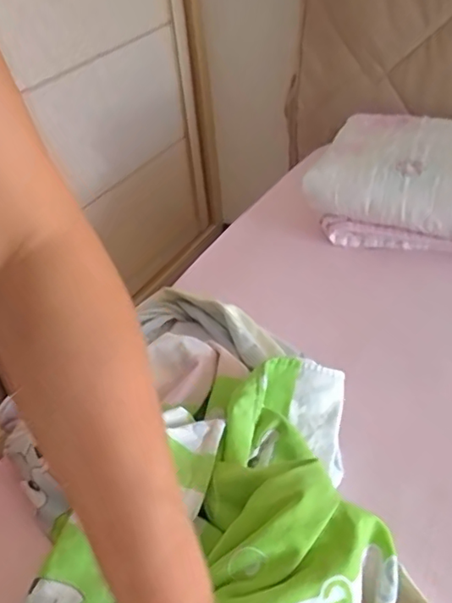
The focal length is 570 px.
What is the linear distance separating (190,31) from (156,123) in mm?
212

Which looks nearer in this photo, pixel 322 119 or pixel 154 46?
pixel 322 119

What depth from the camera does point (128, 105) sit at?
1454 mm

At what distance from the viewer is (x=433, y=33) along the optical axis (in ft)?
3.363

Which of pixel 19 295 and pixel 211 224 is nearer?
pixel 19 295

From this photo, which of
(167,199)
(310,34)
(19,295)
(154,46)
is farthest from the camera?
(167,199)

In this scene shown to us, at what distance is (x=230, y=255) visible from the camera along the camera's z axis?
1107mm

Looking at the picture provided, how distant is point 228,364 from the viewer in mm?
640

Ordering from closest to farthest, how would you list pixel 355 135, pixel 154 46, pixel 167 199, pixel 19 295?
pixel 19 295
pixel 355 135
pixel 154 46
pixel 167 199

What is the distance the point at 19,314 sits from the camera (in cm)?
28.2

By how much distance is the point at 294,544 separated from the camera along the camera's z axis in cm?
41.6

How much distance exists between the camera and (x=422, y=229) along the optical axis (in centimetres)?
83.8

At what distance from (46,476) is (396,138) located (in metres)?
0.736

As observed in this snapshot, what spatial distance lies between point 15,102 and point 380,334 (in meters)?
0.761

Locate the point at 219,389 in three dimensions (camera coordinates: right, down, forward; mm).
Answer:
(-6, 96, 608)

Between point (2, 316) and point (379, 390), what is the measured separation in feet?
2.513

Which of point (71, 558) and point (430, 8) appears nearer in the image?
point (71, 558)

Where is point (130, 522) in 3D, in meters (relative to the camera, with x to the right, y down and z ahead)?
(-0.041, 0.095, 0.235)

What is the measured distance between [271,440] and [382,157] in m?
0.516

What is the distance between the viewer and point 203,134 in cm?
153.7

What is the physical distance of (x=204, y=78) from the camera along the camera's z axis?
4.860ft

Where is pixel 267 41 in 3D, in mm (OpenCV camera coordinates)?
(90, -537, 1295)

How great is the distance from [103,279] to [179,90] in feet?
4.154
